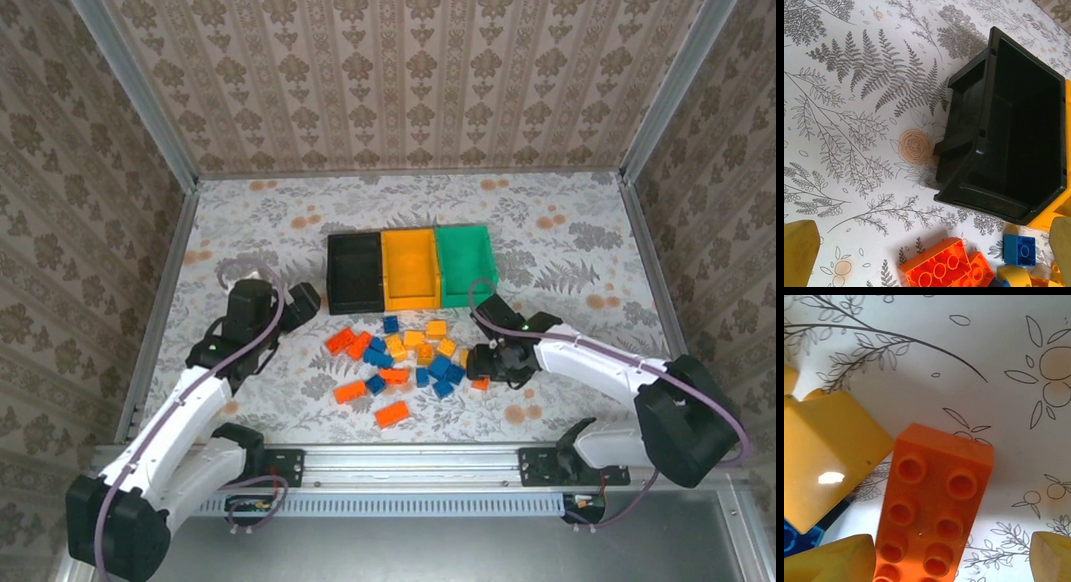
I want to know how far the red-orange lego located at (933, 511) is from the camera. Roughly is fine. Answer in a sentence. Measured from the camera, the red-orange lego located at (933, 511) is 4 in away.
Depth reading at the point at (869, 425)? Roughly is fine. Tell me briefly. The camera depth at the point at (869, 425) is 4 in.
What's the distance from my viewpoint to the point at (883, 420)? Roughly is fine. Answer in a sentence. The z-distance from the camera to the point at (883, 420) is 4 in.
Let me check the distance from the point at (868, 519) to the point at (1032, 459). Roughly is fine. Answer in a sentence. Measured in 3D, the distance from the point at (868, 519) to the point at (1032, 459) is 3 in.
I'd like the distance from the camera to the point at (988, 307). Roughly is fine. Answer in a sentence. The distance from the camera to the point at (988, 307) is 3 in.
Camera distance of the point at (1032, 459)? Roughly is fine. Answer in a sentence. The distance from the camera to the point at (1032, 459) comes out to 4 in.
